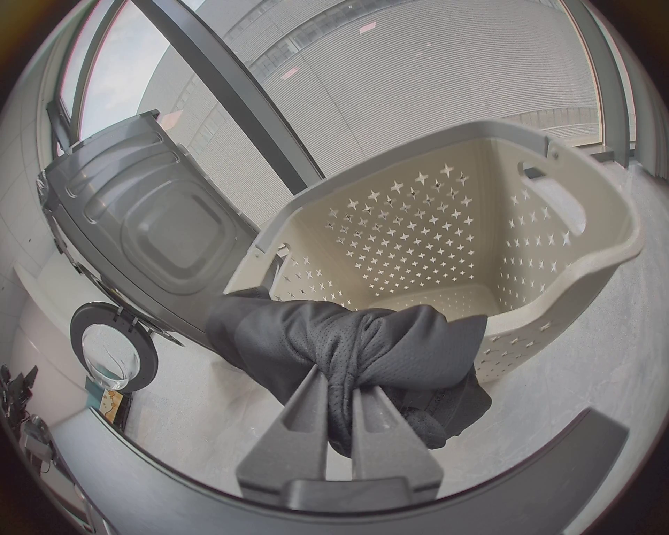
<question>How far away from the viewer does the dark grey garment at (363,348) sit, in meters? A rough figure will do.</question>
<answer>0.08m</answer>
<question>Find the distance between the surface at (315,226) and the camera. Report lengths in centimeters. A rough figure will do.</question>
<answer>35cm</answer>
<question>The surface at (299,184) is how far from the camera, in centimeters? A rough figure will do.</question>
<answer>58cm</answer>
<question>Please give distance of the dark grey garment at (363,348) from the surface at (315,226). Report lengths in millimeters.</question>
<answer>299mm</answer>
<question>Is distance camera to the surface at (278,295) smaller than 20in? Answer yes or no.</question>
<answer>yes</answer>
